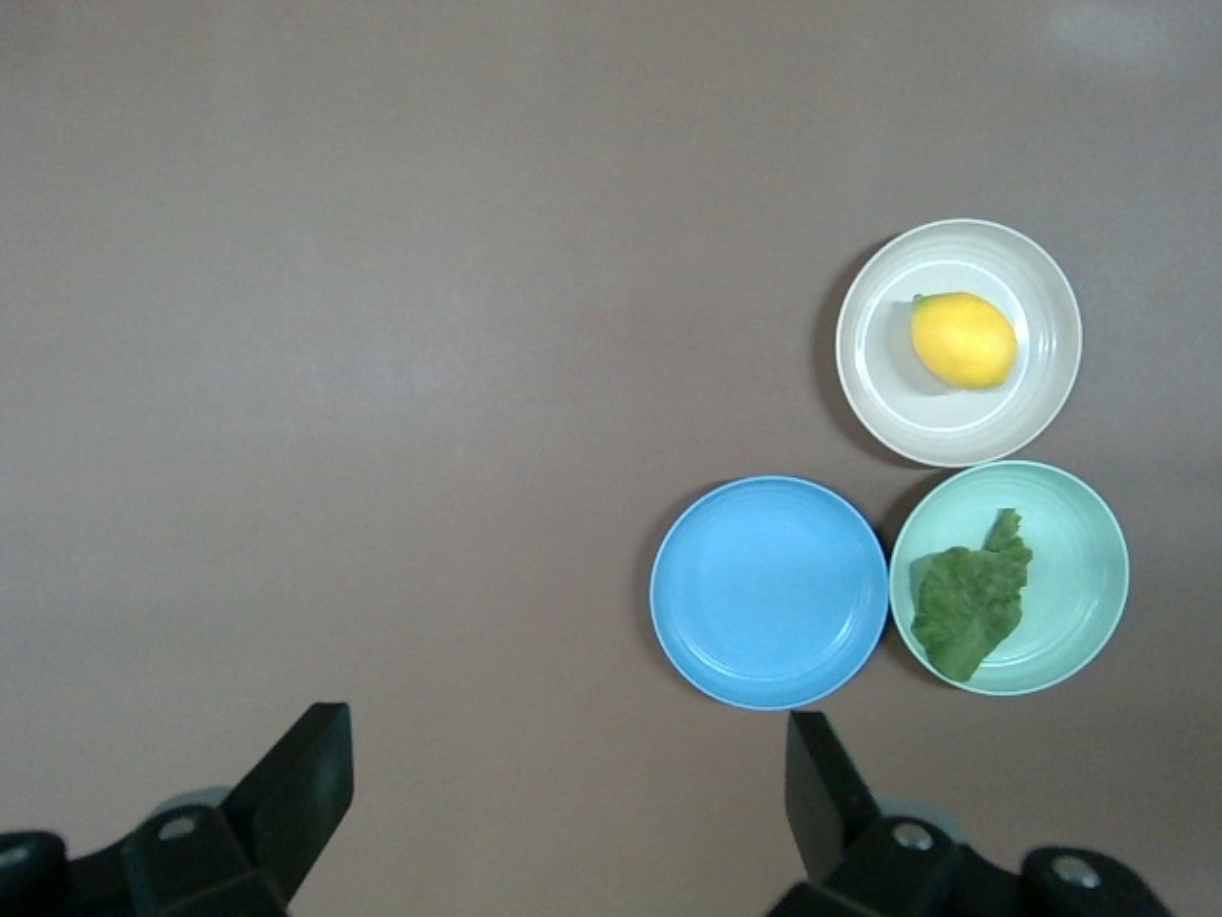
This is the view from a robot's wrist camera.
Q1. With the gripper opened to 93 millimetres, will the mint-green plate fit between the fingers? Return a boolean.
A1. False

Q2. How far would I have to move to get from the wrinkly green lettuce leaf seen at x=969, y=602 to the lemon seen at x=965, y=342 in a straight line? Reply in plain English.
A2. It comes to 221 millimetres.

